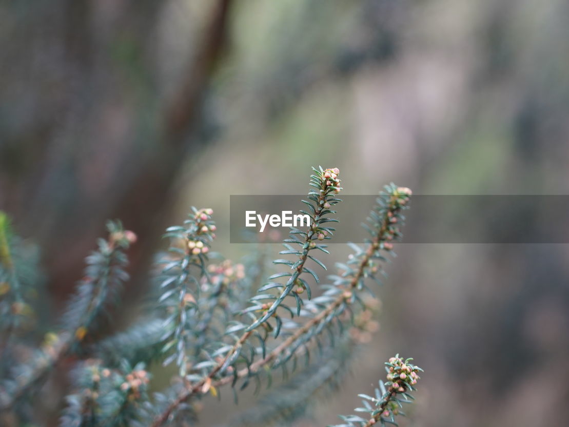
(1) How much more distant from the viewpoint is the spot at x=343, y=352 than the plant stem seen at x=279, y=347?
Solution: Approximately 0.058 m
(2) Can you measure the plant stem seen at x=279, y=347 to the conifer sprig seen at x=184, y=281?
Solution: Approximately 0.049 m
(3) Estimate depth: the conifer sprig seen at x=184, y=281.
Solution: Approximately 0.249 m
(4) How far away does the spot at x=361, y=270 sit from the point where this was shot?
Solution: Approximately 0.260 m
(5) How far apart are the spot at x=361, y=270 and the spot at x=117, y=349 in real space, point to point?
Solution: Approximately 0.133 m
